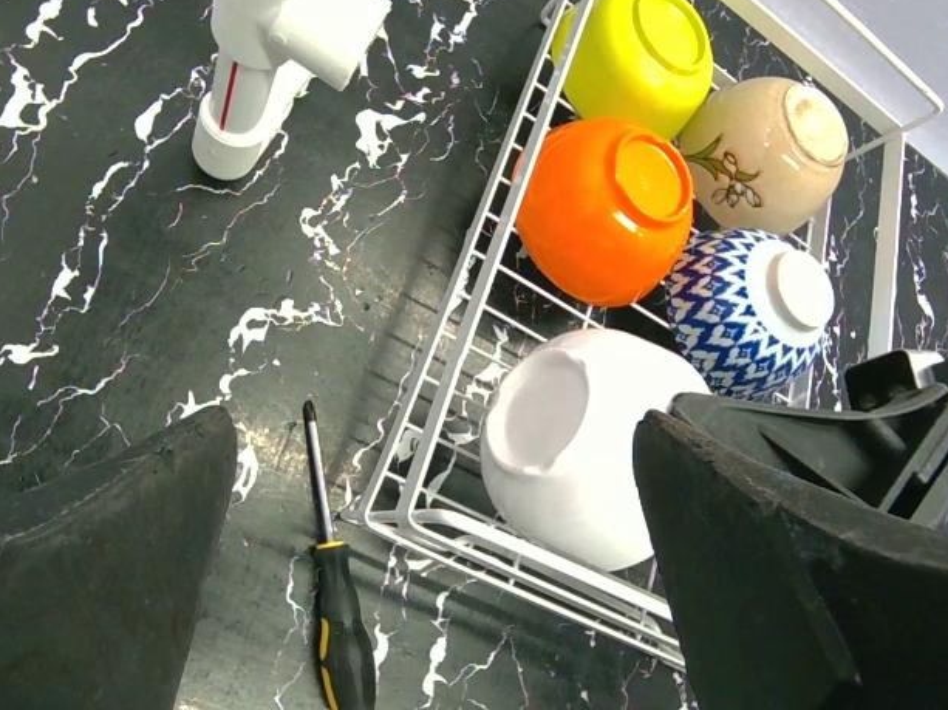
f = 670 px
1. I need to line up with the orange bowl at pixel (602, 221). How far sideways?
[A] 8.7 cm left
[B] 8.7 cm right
[B]
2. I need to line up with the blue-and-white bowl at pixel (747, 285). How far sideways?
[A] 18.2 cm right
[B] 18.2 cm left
[A]
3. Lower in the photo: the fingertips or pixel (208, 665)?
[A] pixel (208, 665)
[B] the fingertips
[A]
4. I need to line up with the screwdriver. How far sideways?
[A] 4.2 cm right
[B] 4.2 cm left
[B]
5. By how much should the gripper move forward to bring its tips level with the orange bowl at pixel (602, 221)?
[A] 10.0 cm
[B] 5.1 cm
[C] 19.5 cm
[C]
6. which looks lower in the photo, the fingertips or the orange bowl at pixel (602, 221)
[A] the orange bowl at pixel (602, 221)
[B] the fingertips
[B]
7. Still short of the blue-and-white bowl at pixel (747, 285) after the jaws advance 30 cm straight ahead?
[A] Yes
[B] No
[B]
